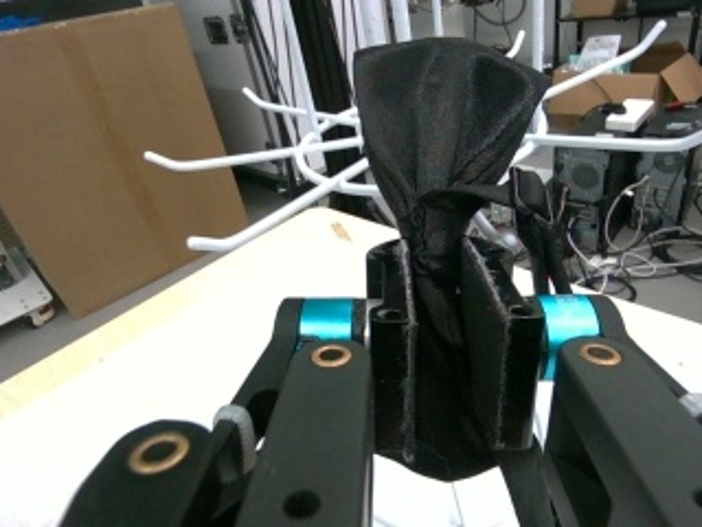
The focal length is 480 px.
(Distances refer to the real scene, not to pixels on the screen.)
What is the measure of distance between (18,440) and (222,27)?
1.934 m

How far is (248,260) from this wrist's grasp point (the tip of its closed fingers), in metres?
0.474

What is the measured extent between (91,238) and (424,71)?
188.1 centimetres

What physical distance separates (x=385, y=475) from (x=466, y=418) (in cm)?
21.4

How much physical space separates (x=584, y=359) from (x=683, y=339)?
357 millimetres

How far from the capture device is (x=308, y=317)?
88 mm

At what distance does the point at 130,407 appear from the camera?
0.386m

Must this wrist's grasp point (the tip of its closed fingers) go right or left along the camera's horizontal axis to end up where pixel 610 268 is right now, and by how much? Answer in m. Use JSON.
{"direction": "right", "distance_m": 0.791}

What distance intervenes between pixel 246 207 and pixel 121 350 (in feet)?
6.167

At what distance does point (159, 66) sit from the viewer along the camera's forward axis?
167.7 centimetres

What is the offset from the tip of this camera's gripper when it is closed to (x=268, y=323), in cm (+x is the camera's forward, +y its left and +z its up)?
(33.1, 9.1, -4.9)

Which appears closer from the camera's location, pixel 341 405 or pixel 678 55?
pixel 341 405

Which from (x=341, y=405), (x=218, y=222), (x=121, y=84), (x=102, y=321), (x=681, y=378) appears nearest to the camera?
(x=341, y=405)

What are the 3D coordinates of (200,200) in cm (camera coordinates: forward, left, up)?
(193.2, 58.9, 24.8)

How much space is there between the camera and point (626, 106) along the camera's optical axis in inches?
57.99

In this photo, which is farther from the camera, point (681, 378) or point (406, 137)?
point (681, 378)

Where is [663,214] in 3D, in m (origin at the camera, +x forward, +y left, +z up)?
(1.461, -1.009, 0.159)

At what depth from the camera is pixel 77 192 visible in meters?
1.663

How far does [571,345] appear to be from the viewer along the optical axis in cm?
6.9

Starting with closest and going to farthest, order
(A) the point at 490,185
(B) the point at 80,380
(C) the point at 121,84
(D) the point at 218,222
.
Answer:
(A) the point at 490,185 < (B) the point at 80,380 < (C) the point at 121,84 < (D) the point at 218,222

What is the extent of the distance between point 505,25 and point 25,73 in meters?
2.591

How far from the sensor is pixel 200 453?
56 millimetres

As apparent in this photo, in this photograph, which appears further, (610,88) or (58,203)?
(610,88)

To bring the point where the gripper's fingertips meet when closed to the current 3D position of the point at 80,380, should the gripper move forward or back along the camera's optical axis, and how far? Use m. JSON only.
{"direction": "forward", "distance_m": 0.314}

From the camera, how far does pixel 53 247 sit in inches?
66.19

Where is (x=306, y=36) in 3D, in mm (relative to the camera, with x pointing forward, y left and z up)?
(1126, 103, 533)

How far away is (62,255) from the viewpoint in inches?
67.26
